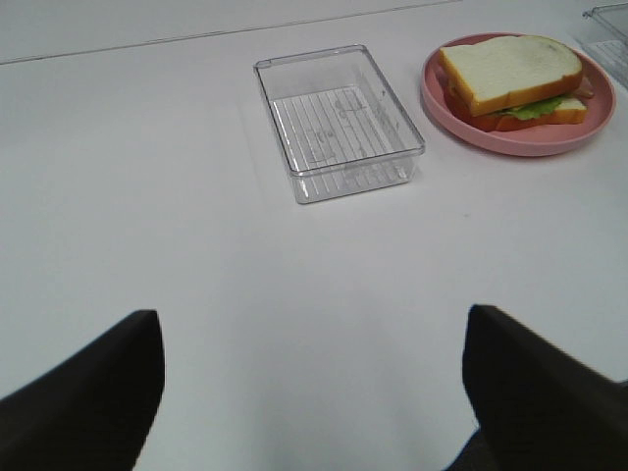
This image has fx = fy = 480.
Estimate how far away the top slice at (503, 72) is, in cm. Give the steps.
Physical size ≈ 14.0 cm
Edges: (453, 83), (578, 58)
Apparent size = √((578 − 453)² + (83 − 58)²) = 127 px
Depth = focal length × physical size / apparent size = 480 × 14.0 / 127 = 52.9 cm
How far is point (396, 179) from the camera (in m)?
0.487
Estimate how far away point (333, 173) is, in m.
0.453
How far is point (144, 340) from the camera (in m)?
0.106
